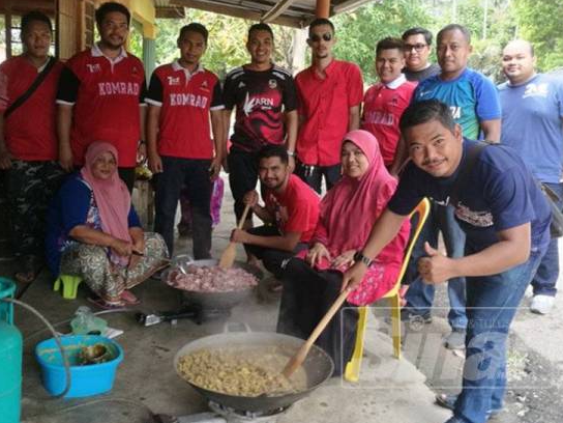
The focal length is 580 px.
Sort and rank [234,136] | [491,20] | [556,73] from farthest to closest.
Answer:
[491,20] → [556,73] → [234,136]

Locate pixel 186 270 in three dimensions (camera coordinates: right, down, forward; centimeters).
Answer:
(-65, 40, 401)

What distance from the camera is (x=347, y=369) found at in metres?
3.14

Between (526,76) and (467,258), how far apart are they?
103 inches

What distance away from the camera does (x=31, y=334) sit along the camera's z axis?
351 cm

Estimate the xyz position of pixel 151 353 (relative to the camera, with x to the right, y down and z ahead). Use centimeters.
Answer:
(-75, 82, 337)

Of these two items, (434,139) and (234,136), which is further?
(234,136)

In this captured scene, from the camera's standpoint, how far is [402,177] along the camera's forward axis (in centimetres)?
255

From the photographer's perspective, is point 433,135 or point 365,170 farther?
point 365,170

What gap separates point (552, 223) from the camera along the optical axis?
8.81ft

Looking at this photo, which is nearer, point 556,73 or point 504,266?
point 504,266

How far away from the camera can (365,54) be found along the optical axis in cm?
1940

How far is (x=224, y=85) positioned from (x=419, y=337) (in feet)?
7.95

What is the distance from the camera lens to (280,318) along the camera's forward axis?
3403mm

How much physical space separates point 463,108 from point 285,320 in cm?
170

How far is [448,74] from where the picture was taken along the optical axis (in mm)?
3629

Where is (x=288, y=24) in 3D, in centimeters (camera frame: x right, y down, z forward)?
(12, -320, 990)

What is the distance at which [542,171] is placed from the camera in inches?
166

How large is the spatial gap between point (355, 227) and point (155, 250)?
164cm

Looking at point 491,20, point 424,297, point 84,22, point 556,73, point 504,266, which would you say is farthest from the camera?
point 491,20

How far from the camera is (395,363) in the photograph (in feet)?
11.1

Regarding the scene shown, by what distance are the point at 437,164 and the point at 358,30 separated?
59.9ft

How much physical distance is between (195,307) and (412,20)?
18229 millimetres
